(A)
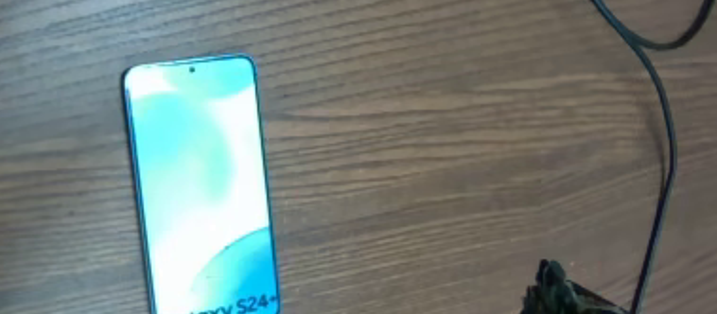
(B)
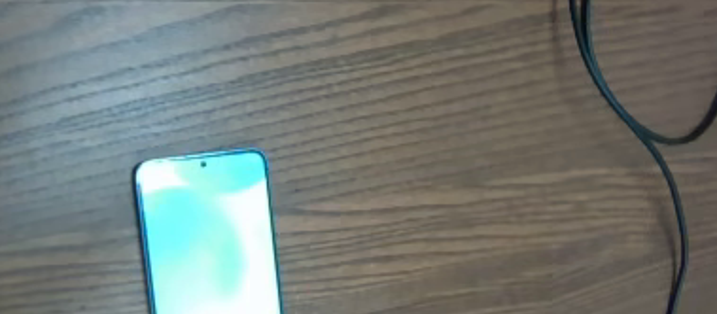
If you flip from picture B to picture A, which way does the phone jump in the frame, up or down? up
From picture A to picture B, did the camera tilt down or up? up
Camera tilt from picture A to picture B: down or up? up
